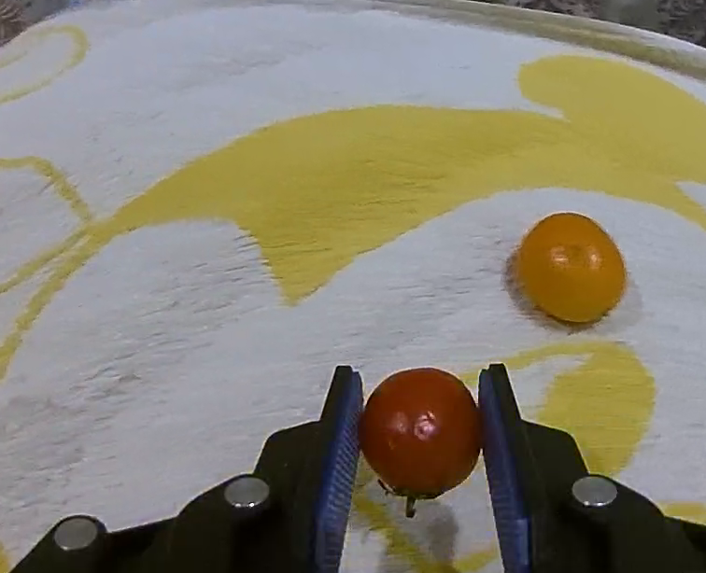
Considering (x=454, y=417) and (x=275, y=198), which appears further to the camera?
(x=275, y=198)

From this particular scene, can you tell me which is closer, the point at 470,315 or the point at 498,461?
the point at 498,461

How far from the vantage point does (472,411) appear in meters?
0.119

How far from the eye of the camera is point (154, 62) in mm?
281

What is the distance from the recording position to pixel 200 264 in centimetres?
19.8

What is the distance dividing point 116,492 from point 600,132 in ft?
0.894

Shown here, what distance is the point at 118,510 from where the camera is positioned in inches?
5.65

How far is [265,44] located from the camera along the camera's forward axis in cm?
29.6

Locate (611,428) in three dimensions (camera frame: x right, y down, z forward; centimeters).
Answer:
(8.3, 4.8, 17.2)

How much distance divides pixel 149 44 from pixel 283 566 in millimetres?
302

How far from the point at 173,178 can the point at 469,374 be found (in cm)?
13.9

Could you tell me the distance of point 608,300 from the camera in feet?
0.617

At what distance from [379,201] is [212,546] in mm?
170

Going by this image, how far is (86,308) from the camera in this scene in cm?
18.4

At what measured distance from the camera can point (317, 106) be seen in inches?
10.29

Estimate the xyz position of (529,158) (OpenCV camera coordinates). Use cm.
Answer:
(8.1, -5.9, 25.2)

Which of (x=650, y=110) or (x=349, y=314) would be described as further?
(x=650, y=110)

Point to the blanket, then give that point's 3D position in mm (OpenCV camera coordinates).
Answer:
[165, 329], at (-61, 15, 182)
